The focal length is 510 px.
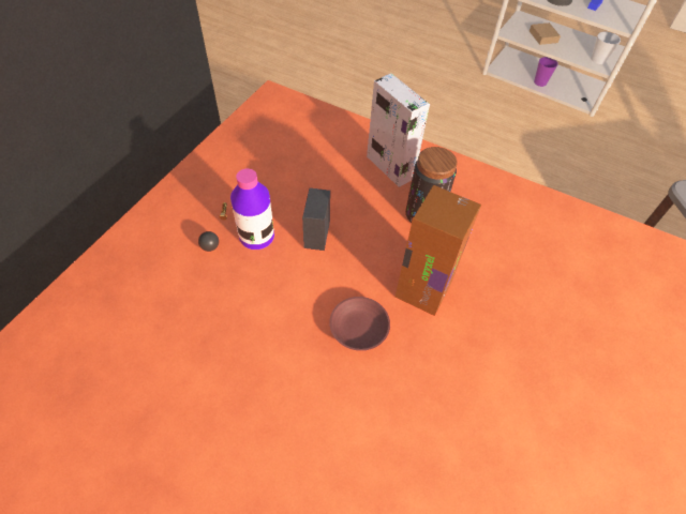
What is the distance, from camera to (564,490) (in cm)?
65.1

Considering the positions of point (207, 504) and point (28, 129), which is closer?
point (207, 504)

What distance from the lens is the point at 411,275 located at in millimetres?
743

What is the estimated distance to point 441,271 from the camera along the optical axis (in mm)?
700

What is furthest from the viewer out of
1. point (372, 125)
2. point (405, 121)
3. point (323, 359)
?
point (372, 125)

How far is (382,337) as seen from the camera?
0.751m

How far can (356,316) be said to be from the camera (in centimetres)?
78.3

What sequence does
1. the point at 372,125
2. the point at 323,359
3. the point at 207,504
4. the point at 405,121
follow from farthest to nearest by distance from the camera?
the point at 372,125 → the point at 405,121 → the point at 323,359 → the point at 207,504

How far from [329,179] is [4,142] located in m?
0.539

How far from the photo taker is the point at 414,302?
79.2 cm

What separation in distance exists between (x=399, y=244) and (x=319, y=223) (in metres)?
0.154

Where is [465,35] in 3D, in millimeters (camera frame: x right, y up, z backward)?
(617, 1113, -2569)

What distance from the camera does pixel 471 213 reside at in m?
0.657

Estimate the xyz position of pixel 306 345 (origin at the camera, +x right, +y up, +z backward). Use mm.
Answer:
(-55, -131, -757)

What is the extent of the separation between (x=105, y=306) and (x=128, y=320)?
0.151 feet

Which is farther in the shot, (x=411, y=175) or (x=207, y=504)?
(x=411, y=175)

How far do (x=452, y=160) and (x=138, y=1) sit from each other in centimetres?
65.3

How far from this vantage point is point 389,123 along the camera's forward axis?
2.863ft

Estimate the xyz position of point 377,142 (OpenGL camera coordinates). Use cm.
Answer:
(6.4, 20.9, -93.3)

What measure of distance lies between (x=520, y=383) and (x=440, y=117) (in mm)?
1671

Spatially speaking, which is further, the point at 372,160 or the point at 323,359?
the point at 372,160

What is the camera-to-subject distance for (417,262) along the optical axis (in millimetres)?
713

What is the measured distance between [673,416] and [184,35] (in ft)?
3.679
